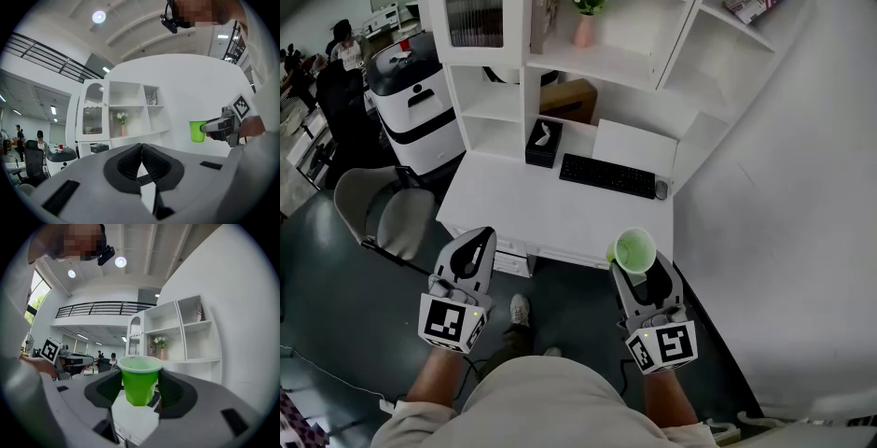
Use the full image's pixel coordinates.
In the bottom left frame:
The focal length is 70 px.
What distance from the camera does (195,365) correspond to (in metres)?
0.71

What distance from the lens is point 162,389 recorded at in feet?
0.27

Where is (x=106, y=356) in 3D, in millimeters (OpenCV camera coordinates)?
(-3534, 2191, 6310)

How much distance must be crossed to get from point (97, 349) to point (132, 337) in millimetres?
7389

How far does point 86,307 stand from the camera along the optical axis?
2841mm

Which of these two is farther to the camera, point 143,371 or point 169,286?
point 169,286

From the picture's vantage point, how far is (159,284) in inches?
124.93

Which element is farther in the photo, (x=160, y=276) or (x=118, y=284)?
(x=118, y=284)

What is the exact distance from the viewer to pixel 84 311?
2776 millimetres

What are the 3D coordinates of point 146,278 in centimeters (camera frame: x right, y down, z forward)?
(35.7, -315.4, 298.2)

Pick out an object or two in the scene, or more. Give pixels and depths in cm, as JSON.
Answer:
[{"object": "white shelf", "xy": [194, 325], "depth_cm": 49.8}]

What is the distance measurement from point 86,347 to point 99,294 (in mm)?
6422

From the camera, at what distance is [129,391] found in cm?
9.1

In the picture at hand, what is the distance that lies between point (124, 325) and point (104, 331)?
156.4 centimetres

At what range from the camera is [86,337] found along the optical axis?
444.7 cm

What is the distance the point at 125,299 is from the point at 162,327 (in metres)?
2.96

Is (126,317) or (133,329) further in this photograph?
(126,317)

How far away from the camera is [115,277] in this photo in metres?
2.88
